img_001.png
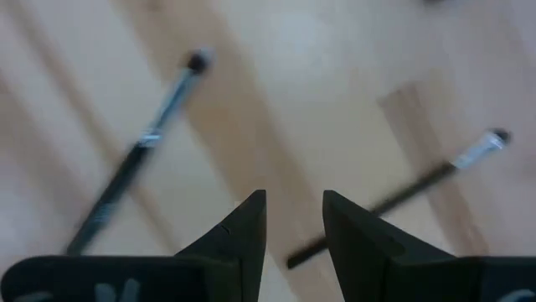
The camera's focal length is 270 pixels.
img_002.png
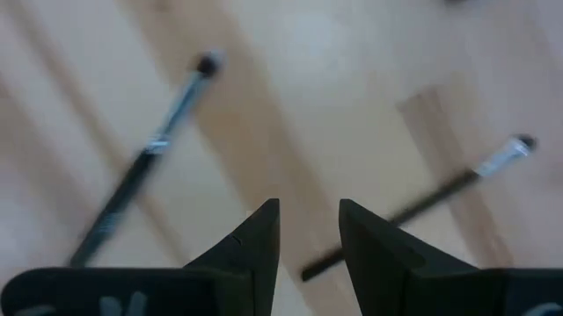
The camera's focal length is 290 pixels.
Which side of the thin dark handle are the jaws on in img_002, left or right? left
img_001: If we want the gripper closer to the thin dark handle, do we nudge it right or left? right
